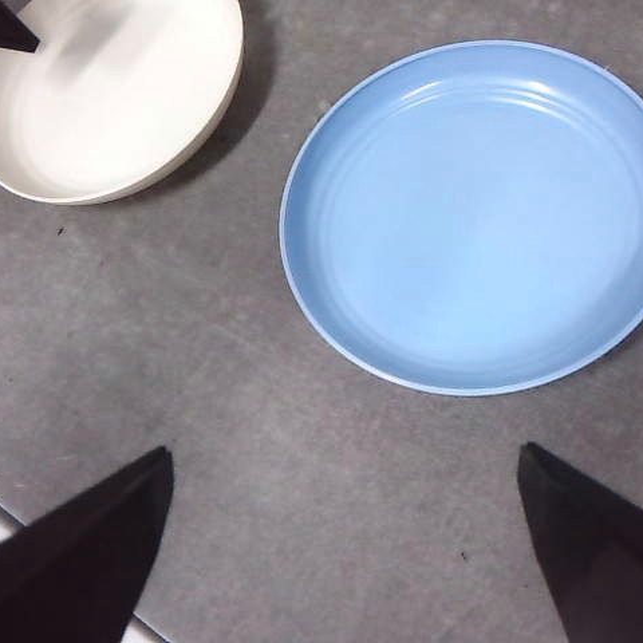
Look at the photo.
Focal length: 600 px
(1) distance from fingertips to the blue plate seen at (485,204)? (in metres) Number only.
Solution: 0.235
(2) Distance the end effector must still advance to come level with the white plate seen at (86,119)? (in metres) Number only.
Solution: 0.331
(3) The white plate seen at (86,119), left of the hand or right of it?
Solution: left
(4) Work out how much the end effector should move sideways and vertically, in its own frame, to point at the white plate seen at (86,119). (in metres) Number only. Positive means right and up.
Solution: [-0.176, 0.049]
